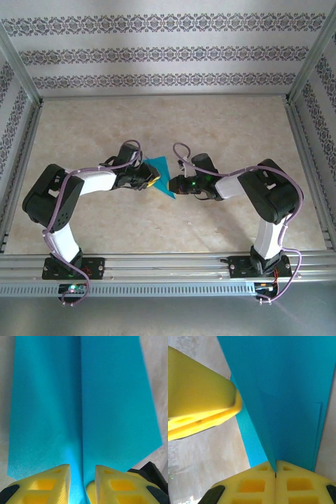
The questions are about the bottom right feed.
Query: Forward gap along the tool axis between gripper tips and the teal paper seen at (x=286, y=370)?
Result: About 3.1 centimetres.
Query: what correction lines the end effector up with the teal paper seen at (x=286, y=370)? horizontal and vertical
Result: Right: 0.7 centimetres / up: 5.0 centimetres.
